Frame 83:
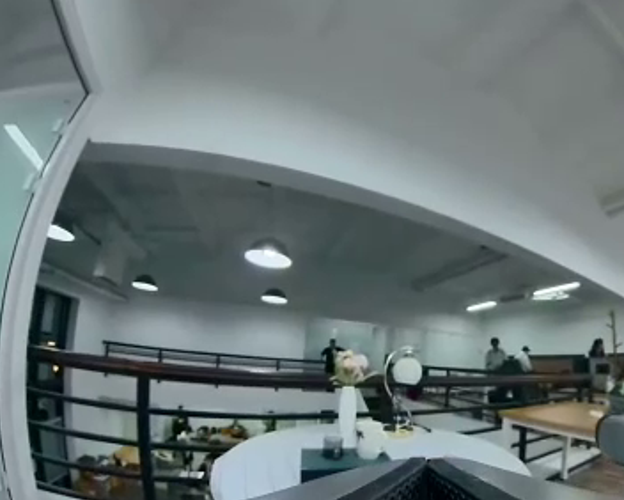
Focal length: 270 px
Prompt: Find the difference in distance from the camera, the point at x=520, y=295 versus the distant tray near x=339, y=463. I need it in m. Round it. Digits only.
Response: 4.2

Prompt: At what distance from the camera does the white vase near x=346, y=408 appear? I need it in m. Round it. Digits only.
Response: 1.0

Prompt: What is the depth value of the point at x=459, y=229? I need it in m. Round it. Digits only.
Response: 1.9

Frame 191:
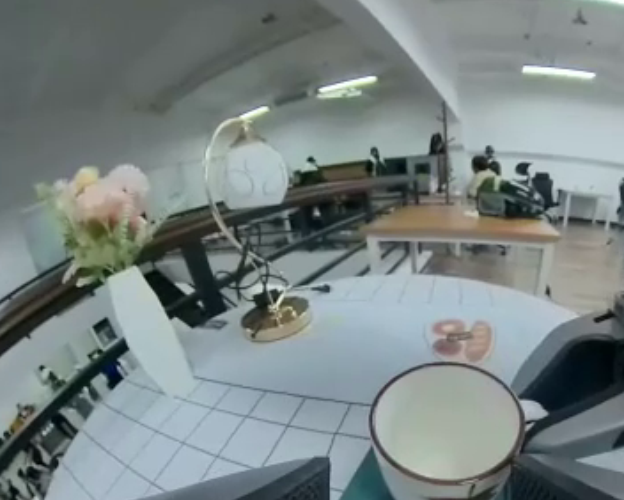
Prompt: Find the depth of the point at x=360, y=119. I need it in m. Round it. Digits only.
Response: 5.6

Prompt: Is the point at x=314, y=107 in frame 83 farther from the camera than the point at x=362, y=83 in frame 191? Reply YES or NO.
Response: NO

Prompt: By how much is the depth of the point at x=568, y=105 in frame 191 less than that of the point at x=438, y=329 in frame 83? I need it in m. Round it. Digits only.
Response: 2.1

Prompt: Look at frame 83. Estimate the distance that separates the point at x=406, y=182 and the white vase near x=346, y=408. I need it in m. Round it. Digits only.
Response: 1.5

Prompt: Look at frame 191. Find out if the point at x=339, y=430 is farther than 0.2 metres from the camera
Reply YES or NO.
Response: YES

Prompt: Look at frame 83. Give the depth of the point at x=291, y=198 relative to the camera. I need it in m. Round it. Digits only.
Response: 3.9

